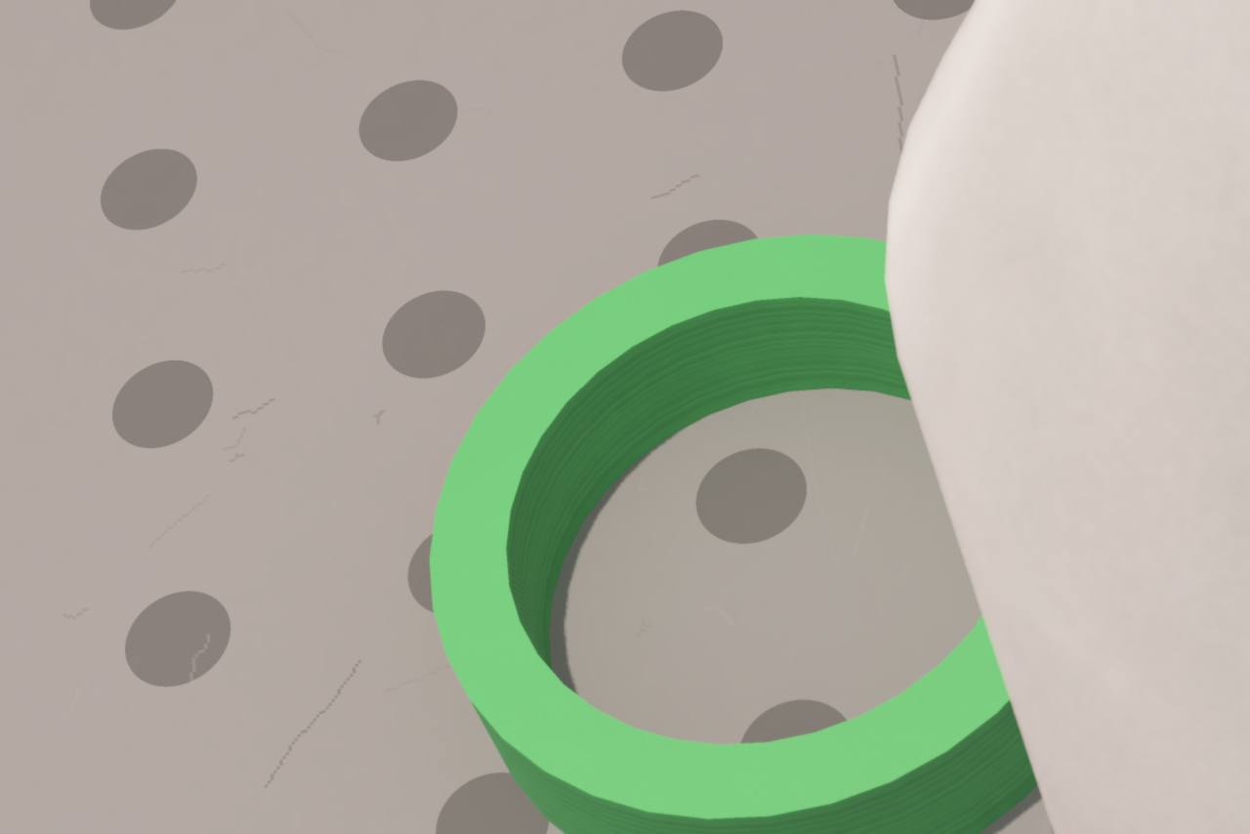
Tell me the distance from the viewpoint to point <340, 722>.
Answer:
57.6 cm or so.
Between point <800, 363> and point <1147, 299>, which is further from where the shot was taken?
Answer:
Point <800, 363>, by depth.
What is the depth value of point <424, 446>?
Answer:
About 60.2 cm.
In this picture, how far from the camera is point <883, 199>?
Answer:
That's 60.7 cm.
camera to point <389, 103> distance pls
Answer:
About 64.5 cm.
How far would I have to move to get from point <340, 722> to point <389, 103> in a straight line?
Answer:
~12.0 cm
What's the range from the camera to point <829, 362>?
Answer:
58.3 cm from the camera.
